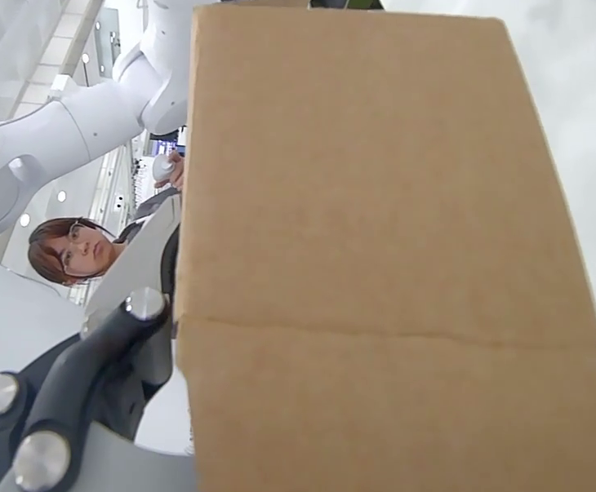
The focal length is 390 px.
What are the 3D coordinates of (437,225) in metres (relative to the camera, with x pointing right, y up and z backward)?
(0.025, 0.004, -0.079)

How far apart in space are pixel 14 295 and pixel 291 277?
0.343 meters

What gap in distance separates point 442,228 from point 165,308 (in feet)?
0.185

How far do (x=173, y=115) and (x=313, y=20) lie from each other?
14.62 inches

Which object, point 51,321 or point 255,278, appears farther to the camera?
point 51,321

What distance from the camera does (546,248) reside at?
8.3cm

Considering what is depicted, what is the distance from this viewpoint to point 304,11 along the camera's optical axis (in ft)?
0.311

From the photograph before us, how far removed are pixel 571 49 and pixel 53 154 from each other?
0.467 metres

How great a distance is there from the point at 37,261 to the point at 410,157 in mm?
987

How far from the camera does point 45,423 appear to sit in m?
0.056

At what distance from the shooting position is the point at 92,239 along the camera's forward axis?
88.4 centimetres

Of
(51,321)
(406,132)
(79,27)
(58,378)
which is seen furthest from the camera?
(79,27)

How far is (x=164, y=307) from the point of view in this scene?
7.8 cm

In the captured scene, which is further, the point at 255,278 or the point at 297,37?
the point at 297,37

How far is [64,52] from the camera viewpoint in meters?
4.842

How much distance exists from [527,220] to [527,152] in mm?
18

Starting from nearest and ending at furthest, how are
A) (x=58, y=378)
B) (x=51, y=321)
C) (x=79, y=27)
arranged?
(x=58, y=378) < (x=51, y=321) < (x=79, y=27)

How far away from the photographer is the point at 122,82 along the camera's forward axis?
398 mm

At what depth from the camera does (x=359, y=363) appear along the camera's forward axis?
0.065 meters

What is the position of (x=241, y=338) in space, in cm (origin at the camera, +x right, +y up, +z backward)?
(-0.9, -1.4, -6.3)

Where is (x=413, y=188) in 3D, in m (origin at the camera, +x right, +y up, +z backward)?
(0.022, 0.011, -0.082)

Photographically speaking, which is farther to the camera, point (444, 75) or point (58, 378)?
point (444, 75)

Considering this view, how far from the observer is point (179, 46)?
359mm
